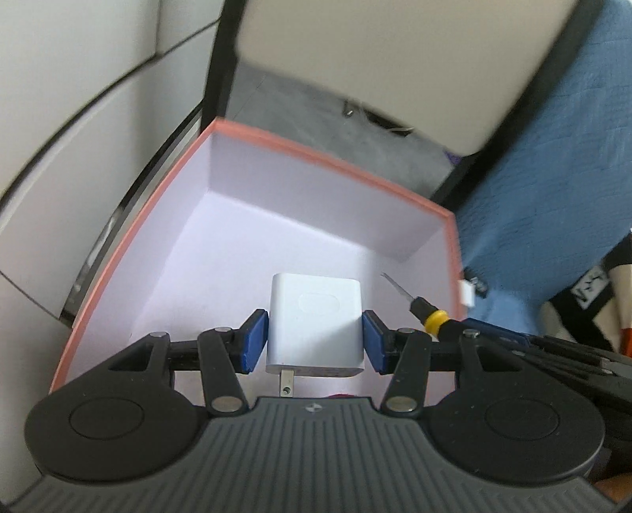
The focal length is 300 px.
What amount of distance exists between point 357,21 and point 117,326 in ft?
1.223

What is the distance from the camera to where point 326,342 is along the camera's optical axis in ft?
0.430

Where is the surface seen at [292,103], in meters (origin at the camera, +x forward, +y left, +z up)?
(1.420, 0.135, 0.756)

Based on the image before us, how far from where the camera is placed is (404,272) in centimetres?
42.8

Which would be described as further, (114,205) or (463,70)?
(114,205)

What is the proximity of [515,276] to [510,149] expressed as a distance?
10.96 inches

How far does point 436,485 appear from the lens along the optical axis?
0.036 metres

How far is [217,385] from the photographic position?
6.8cm

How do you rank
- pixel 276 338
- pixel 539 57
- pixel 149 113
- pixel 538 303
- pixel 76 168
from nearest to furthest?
pixel 276 338 < pixel 539 57 < pixel 76 168 < pixel 149 113 < pixel 538 303

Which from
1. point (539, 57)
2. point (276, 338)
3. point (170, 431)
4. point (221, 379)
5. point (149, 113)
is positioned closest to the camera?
point (170, 431)

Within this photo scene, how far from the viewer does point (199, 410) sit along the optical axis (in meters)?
0.057

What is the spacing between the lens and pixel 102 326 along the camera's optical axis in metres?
0.189

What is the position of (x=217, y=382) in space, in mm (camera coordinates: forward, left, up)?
(69, 26, -35)

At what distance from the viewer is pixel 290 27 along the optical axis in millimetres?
242

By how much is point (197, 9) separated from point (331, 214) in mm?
418

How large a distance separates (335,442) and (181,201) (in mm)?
320

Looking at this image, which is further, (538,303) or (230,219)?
(538,303)

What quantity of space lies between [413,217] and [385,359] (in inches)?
11.50

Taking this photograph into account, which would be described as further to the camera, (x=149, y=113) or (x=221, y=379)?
(x=149, y=113)

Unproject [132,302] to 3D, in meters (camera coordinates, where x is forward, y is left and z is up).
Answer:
(0.254, 0.187, -0.054)

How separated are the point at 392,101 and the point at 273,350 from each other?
0.283 meters

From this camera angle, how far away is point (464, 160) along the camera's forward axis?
1.088ft

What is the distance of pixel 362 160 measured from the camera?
53.76 inches
